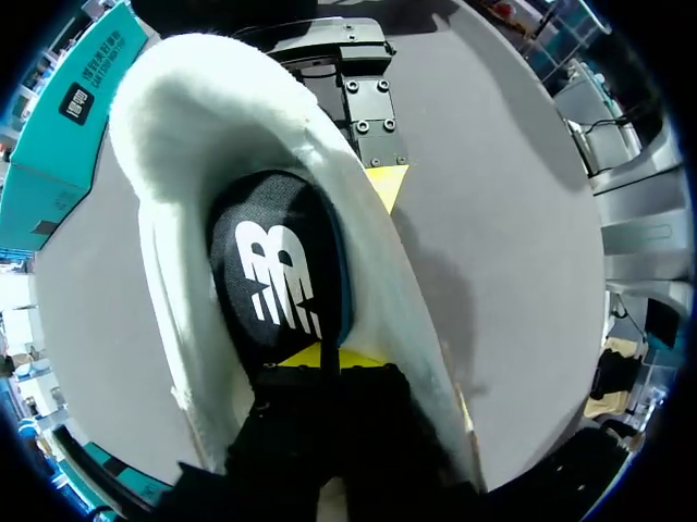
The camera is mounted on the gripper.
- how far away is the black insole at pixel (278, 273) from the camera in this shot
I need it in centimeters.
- 9.4 centimeters
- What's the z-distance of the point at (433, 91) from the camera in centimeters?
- 14.7 centimeters
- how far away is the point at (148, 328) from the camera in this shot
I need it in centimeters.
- 13.5 centimeters
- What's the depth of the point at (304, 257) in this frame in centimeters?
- 9.3 centimeters
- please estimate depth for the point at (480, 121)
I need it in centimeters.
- 14.6 centimeters
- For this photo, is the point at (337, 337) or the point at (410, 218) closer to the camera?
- the point at (337, 337)
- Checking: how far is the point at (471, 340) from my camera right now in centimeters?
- 13.9 centimeters
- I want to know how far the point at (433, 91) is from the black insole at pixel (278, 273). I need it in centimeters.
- 19.1 centimeters
